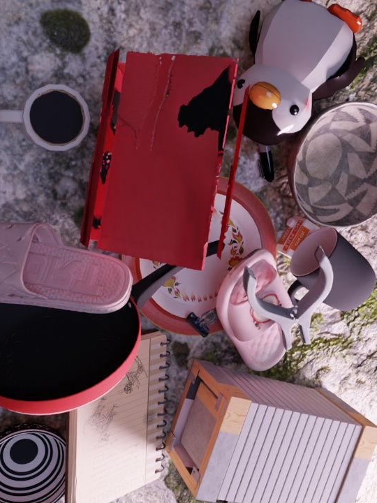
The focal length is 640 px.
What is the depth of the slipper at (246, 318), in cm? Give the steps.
Edge pixels: (236, 264), (276, 363)
Real size across the view: about 15.0 cm
Size in pixels = sqrt((276 - 236)^2 + (363 - 264)^2) = 107 px
Distance from the camera = focal length * real size / size in pixels = 640 * 15.0 / 107 = 89.7 cm
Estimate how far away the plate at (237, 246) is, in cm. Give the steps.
Edge pixels: (140, 310), (266, 209)
Real size across the view: about 22.7 cm
Size in pixels = sqrt((266 - 140)^2 + (310 - 209)^2) = 161 px
Distance from the camera = focal length * real size / size in pixels = 640 * 22.7 / 161 = 90.2 cm
